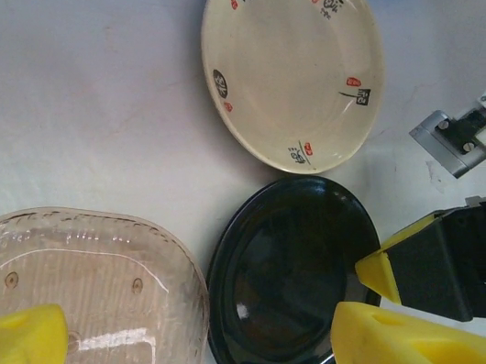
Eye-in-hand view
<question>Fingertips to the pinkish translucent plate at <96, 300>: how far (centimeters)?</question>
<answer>11.8</answer>
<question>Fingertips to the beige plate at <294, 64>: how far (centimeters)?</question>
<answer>20.7</answer>
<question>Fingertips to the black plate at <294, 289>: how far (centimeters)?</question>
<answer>16.9</answer>
